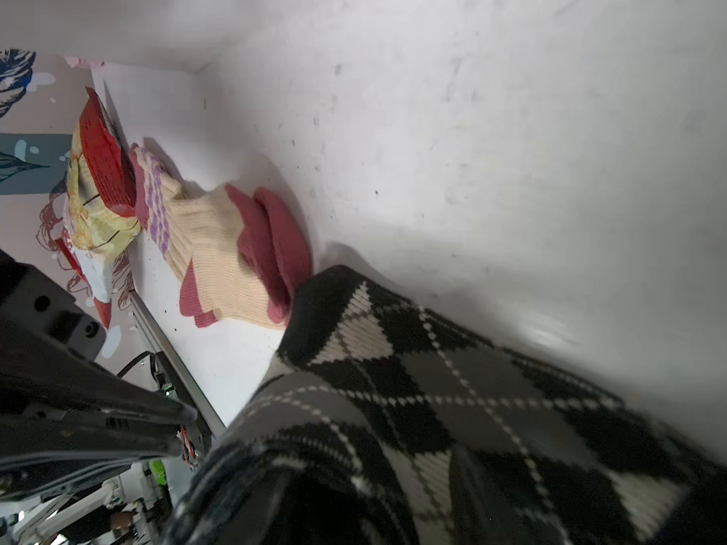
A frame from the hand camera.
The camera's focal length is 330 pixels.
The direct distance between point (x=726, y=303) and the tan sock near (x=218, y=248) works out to 235 millimeters.
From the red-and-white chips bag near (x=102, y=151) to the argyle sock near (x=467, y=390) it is 494 millimeters.
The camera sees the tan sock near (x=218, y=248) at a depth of 224 millimeters.
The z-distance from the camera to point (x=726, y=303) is 59 millimeters.
